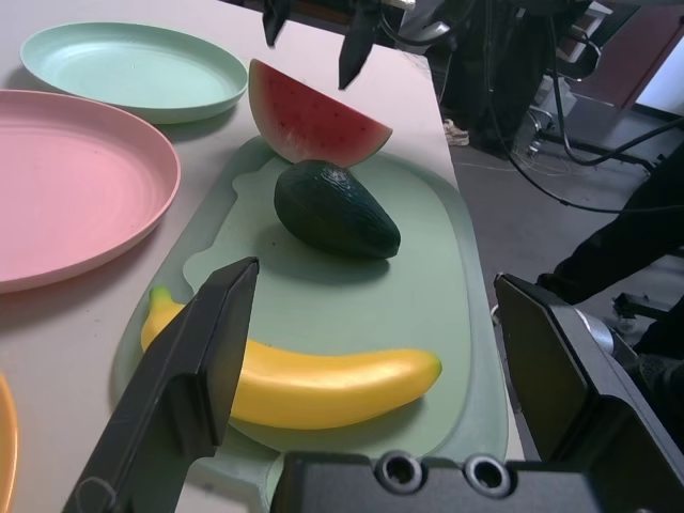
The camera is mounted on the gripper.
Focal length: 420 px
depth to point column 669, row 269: 175 cm
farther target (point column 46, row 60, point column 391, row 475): point column 46, row 60
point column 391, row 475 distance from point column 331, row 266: 23 cm
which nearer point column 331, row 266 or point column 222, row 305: point column 222, row 305
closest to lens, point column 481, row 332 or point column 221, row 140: point column 481, row 332
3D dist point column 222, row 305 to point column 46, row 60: 41 cm
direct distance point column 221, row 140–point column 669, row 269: 203 cm
